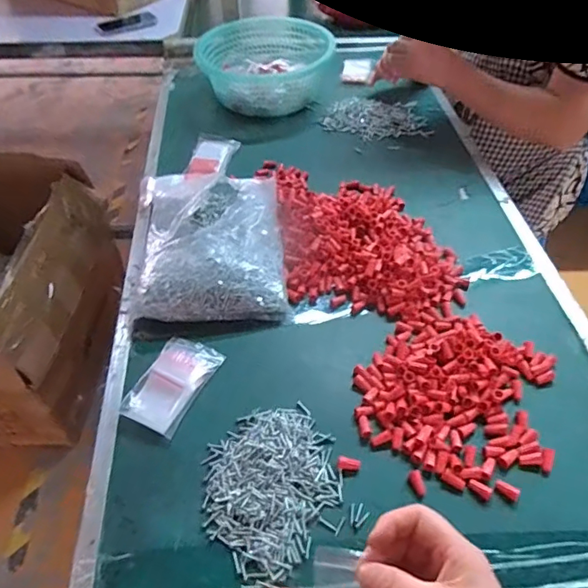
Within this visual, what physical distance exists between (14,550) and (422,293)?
113.2cm

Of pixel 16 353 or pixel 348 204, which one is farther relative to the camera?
pixel 16 353

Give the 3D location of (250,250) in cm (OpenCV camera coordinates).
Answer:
(-5.8, -5.8, 66.6)

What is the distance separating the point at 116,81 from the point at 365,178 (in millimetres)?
2117

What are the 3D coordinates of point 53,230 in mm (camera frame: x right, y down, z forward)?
(-592, -157, 1216)

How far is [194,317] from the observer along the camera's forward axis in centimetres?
63.3

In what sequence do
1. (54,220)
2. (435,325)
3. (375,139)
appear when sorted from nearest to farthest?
(435,325), (375,139), (54,220)

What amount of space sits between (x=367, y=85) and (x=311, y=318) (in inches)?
24.34

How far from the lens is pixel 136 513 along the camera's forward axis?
48.5 cm

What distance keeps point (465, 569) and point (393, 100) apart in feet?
3.038

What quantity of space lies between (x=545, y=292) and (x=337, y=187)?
0.378m

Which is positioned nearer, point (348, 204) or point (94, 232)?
point (348, 204)

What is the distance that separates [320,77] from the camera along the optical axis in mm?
996

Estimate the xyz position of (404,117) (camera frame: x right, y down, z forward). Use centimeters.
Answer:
(22.1, -35.3, 98.4)

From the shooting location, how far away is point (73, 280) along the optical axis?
1.257m

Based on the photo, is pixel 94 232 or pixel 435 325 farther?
pixel 94 232

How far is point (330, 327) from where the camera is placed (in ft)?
2.118

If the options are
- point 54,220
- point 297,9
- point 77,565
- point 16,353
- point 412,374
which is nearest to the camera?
point 77,565

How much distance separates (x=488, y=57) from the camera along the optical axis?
3.041 ft

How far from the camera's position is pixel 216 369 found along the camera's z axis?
58.7 cm

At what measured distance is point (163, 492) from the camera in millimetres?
499

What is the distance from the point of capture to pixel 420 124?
3.178 feet

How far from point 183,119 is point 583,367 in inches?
31.34
